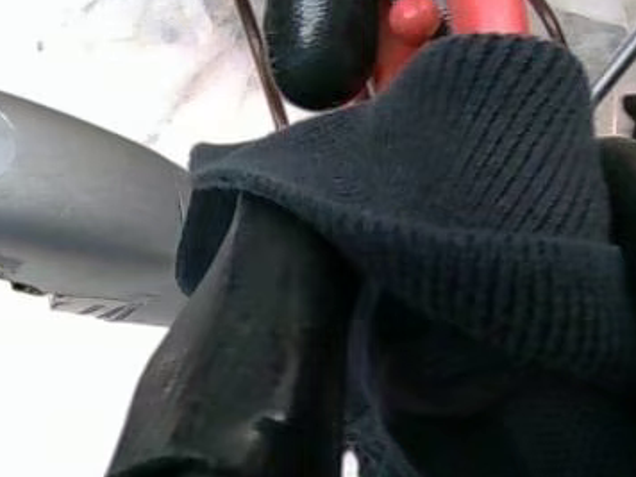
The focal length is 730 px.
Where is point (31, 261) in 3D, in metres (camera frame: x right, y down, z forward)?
(-0.120, 0.009, 0.317)

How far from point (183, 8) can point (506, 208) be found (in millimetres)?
1296

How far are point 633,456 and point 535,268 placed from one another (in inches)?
0.76

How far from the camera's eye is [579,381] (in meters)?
0.06

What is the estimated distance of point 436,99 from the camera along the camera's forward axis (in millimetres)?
66

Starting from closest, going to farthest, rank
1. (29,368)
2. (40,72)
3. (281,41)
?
(281,41) → (29,368) → (40,72)

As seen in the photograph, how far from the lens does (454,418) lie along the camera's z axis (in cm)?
7.2

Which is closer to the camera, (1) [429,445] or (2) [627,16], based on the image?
(1) [429,445]

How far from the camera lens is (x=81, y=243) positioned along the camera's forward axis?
1.055 feet

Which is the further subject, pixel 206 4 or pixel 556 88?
pixel 206 4

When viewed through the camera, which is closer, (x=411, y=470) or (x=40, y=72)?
(x=411, y=470)

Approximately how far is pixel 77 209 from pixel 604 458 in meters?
0.28

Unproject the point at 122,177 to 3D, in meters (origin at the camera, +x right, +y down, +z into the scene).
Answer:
(-0.087, -0.028, 0.331)

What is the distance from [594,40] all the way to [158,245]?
2.914 feet

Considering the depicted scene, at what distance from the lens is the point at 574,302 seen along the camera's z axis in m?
0.06

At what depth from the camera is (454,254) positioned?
6.1cm

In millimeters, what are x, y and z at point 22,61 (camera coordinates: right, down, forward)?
(-501, -303, 1272)

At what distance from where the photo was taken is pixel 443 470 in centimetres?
7.6

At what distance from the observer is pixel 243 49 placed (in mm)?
1186

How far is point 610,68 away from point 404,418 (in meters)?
0.87

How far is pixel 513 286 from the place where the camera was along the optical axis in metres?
0.06

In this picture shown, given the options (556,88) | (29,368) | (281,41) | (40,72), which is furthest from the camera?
(40,72)
